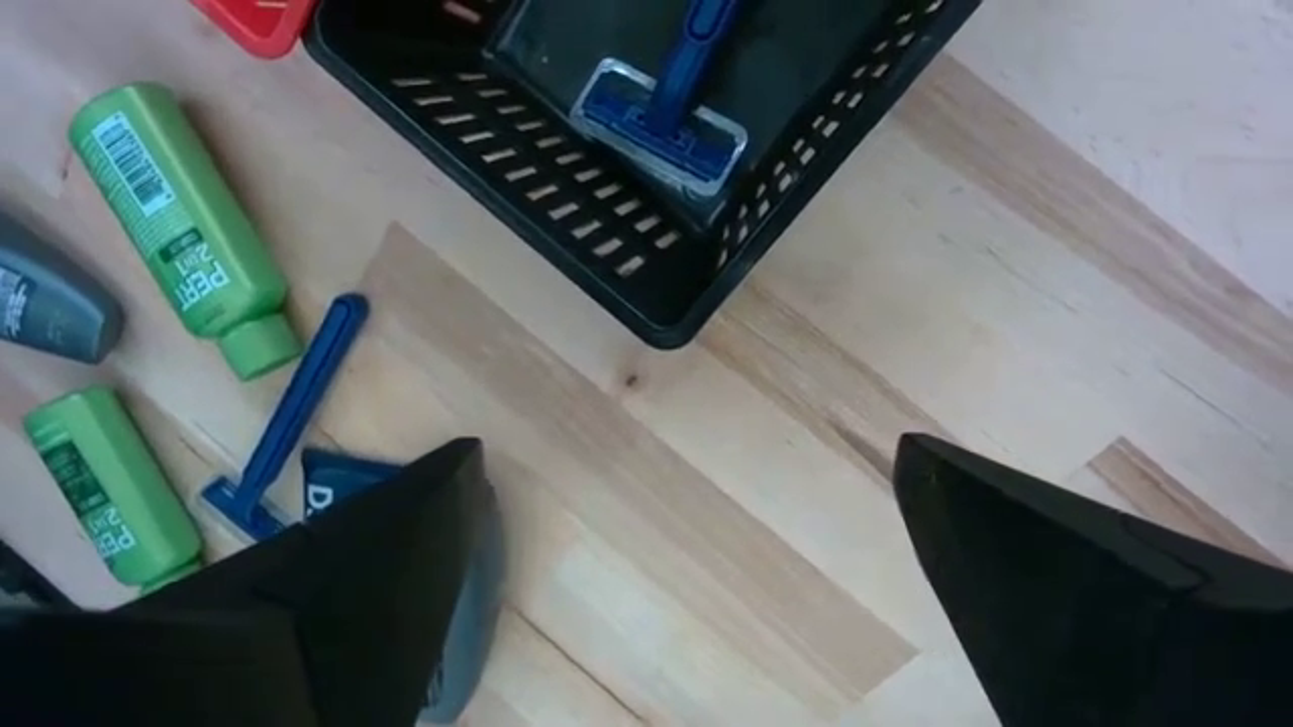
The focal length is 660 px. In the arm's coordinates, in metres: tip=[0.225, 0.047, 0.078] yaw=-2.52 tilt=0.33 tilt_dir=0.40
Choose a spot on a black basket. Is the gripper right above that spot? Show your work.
Black basket: pixel (469, 69)
Spot straight below the gripper: (778, 341)
Gap right in the picture ~ -0.084 m
Gap up in the picture ~ 0.074 m
Picture right, in the arm's axes = (cos(yaw), sin(yaw)) = (cos(-2.52), sin(-2.52)) = (-0.813, -0.582)
Picture up, in the arm's axes = (-sin(yaw), cos(yaw)) = (0.582, -0.813)
Move = gap right * picture right + gap up * picture up = -0.084 * (-0.813, -0.582) + 0.074 * (0.582, -0.813) = (0.111, -0.011) m
Target = tip + move = (0.225, 0.047) + (0.111, -0.011) = (0.336, 0.036) m
Distance to move = sqrt(0.111**2 + (-0.011)**2) = 0.112 m
Lined up (within 0.02 m)? 0.112 >= 0.02, so no
